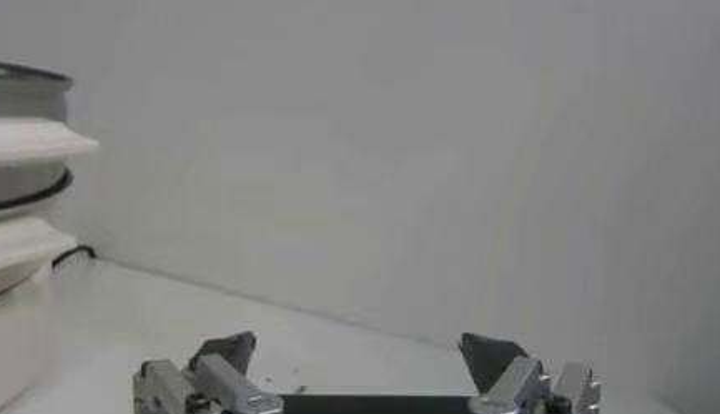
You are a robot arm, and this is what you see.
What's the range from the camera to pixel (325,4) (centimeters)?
54.3 centimeters
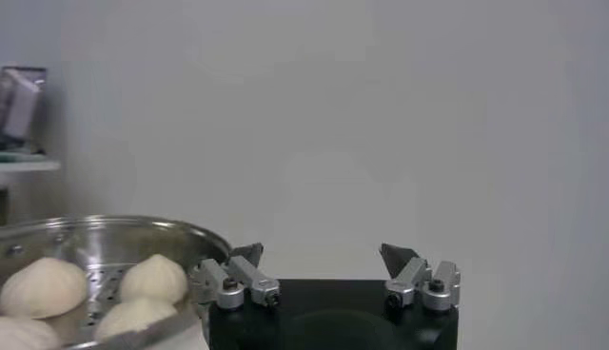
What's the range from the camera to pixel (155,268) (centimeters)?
38.2 centimeters
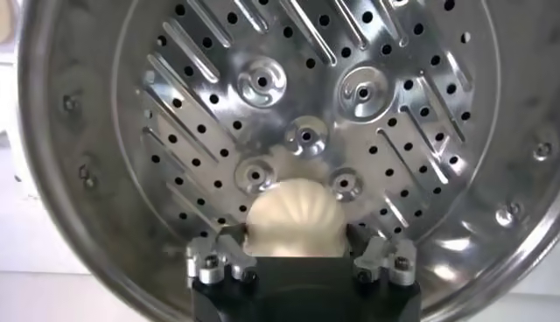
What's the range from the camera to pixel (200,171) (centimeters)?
23.1 centimeters
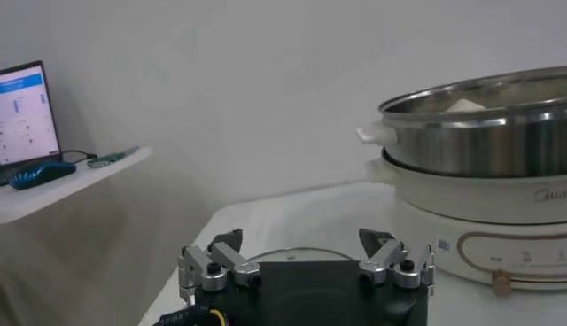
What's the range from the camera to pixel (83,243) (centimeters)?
88.9 centimeters
